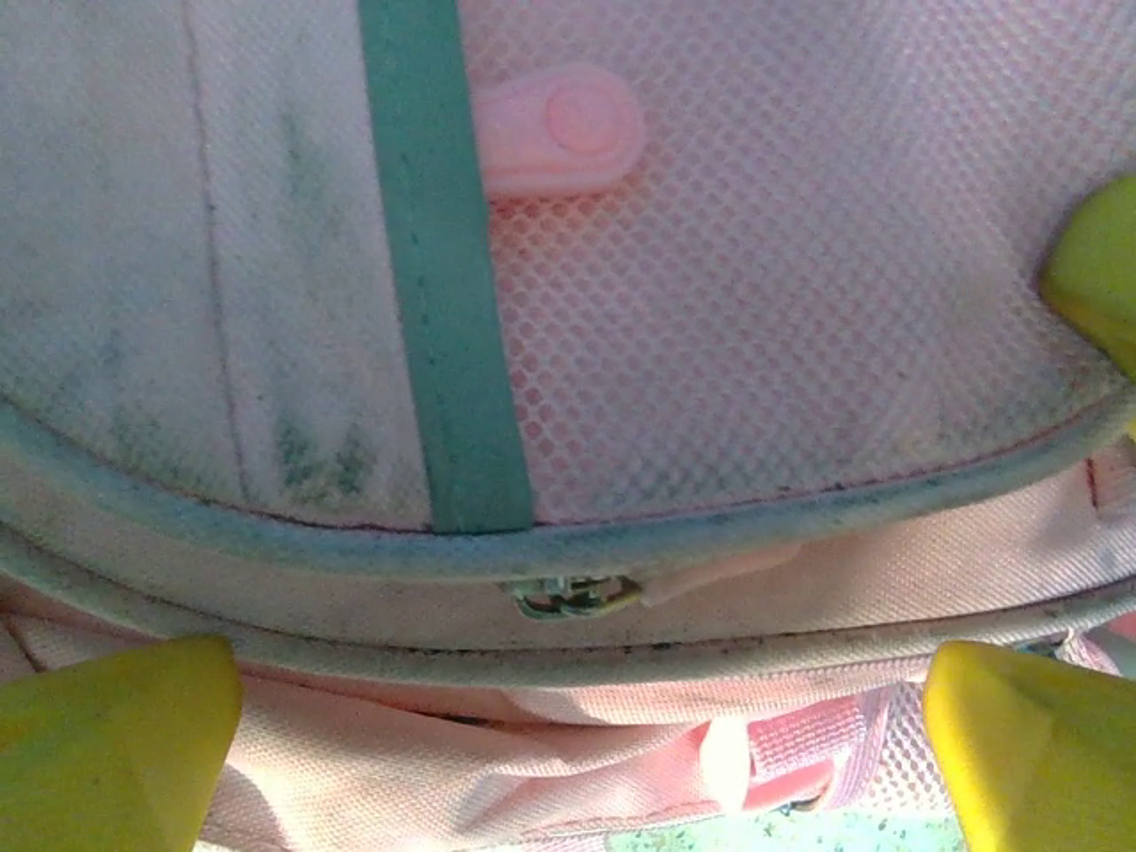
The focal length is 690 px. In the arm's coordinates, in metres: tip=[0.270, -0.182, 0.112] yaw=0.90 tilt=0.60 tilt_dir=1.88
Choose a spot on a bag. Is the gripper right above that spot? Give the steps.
Bag: pixel (613, 457)
Spot straight below the gripper: (573, 675)
Gap right in the picture ≈ -0.001 m
Gap up in the picture ≈ 0.031 m
Picture right, in the arm's axes = (cos(yaw), sin(yaw)) = (cos(0.90), sin(0.90)) = (0.622, 0.783)
Picture up, in the arm's axes = (-sin(yaw), cos(yaw)) = (-0.783, 0.622)
Move = gap right · picture right + gap up · picture up = -0.001 · (0.622, 0.783) + 0.031 · (-0.783, 0.622) = (-0.025, 0.018) m
Target = tip + move = (0.270, -0.182) + (-0.025, 0.018) = (0.245, -0.164) m
Length of the move = √((-0.025)² + 0.018²) = 0.031 m
Lined up (within 0.02 m)? 0.031 ≥ 0.02, so no
